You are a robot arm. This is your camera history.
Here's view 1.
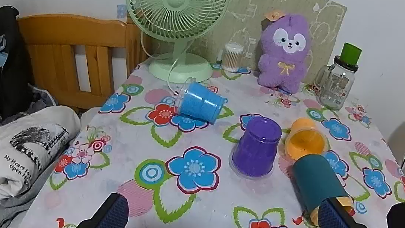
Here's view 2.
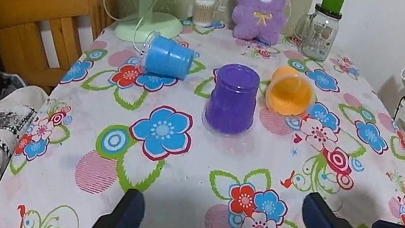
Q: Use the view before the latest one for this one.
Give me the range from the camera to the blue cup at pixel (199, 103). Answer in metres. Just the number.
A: 0.419
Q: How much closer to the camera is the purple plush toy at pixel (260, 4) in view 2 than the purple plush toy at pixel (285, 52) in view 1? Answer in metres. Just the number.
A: 0.078
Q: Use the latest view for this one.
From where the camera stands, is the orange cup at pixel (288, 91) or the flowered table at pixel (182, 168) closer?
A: flowered table
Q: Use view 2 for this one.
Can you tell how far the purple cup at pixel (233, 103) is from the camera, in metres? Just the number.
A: 0.278
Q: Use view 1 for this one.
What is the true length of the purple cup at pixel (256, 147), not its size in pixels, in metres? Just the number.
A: 0.095
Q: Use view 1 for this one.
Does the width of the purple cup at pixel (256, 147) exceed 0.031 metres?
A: yep
